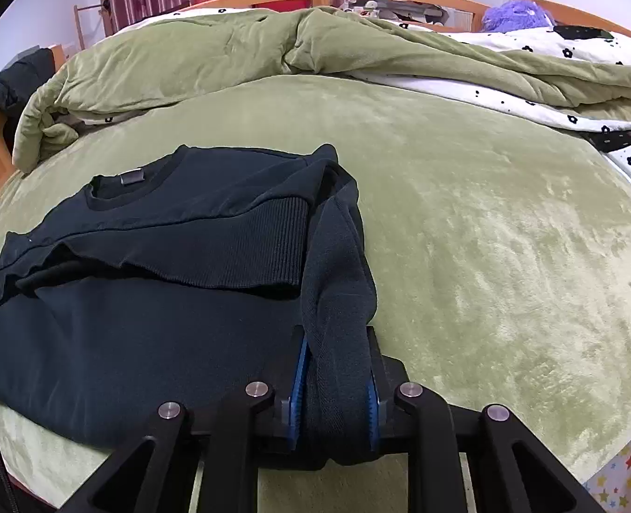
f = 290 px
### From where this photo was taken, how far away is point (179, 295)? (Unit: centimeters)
It's 16.3 centimeters away.

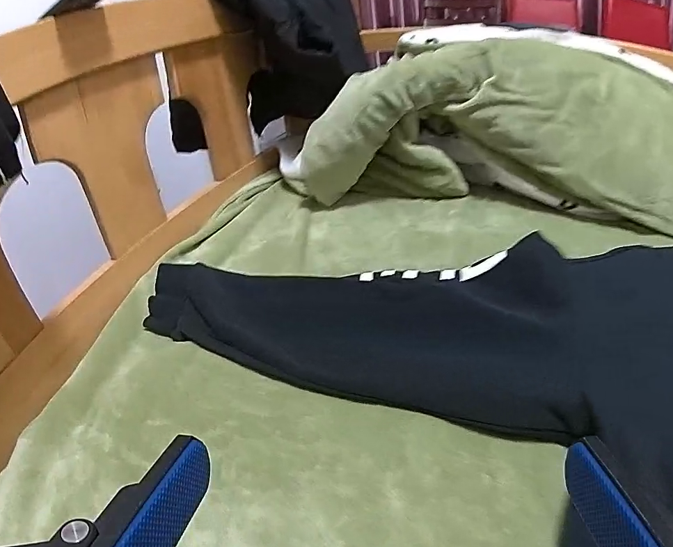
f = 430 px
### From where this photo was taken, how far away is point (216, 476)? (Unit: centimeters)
It's 30.1 centimeters away.

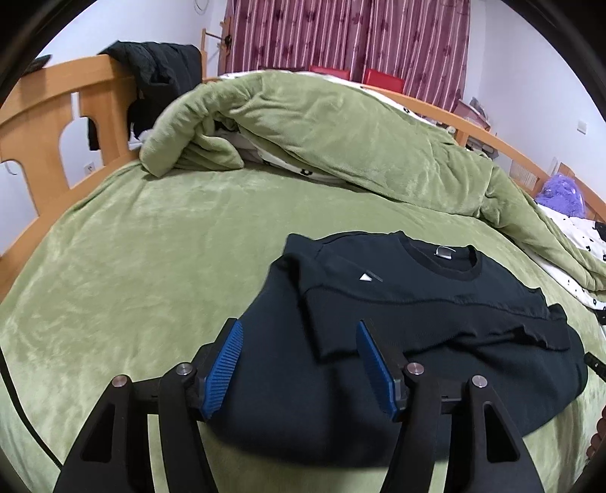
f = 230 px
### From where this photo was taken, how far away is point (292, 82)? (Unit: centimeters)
It's 43.3 centimeters away.

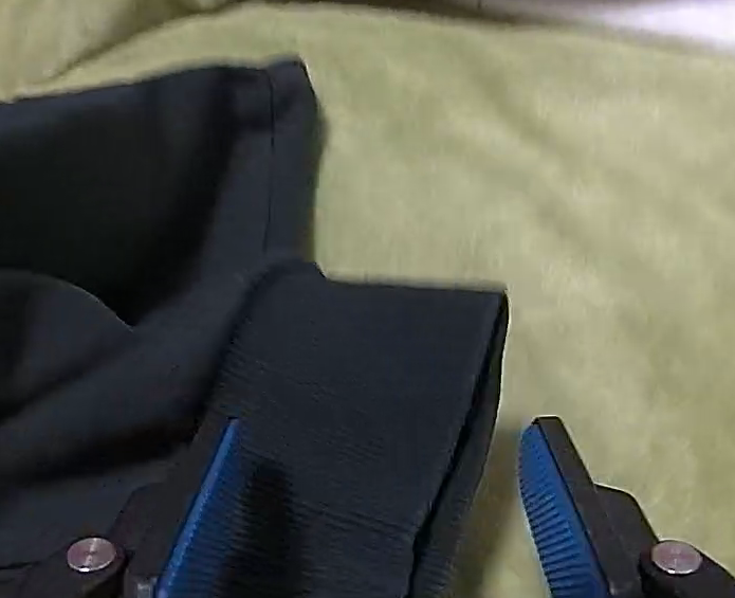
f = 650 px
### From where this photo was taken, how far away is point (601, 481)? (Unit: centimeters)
It's 17.4 centimeters away.

